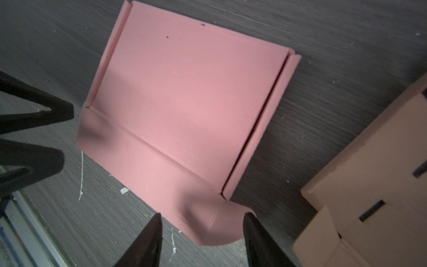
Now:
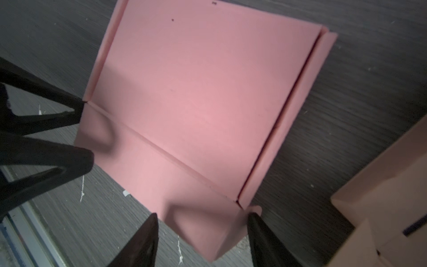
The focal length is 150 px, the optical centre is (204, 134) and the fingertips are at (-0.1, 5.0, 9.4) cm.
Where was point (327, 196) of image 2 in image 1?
[298, 189]
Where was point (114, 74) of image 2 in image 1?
[116, 81]
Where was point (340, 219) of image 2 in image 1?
[310, 208]
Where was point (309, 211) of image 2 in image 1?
[286, 203]
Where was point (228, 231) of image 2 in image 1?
[214, 219]
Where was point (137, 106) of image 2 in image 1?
[135, 111]
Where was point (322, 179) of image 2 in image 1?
[296, 175]
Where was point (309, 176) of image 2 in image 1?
[285, 173]
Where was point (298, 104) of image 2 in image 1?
[270, 113]
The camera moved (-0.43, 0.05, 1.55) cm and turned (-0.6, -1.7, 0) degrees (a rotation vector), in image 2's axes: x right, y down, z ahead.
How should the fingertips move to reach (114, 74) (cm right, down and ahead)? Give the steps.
Match in image 1: (116, 81)
Lens distortion: small
Corrected for the turn = (116, 81) rotated by (0.6, 1.7, 0) degrees = (122, 80)
Disparity in x = 122 - 114 = 8 px, too small to triangulate
Depth: about 12.3 cm
Right of the camera: about -7.4 cm
Down from the camera: about -4.7 cm
From the fingertips = (right, down, depth) - fingertips = (-7.4, -4.7, 12.3) - (-0.1, 5.0, 9.4) = (-7.3, -9.7, 2.9) cm
Between the fingers? no
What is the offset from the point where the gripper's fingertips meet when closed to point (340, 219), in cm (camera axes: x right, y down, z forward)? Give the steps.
Match in image 1: (310, 208)
Lens distortion: small
Corrected for the turn = (310, 208) rotated by (0.6, 1.7, 0) degrees = (316, 208)
Disparity in x = 316 - 340 = -24 px
Pixels from centre = 316 - 204 = 112 px
Depth = (focal length * move right - pixels from centre * move ahead) / disparity = (150 * (-0.43) - 112 * 1.55) / (-24) = (-64.5 - 173.6) / (-24) = -238.1 / (-24) = 9.9 cm
Right of the camera: about 9.1 cm
Down from the camera: about 5.2 cm
From the fingertips = (right, down, depth) - fingertips = (9.1, 5.2, 9.9) - (-0.1, 5.0, 9.4) = (9.2, 0.2, 0.5) cm
Between the fingers? no
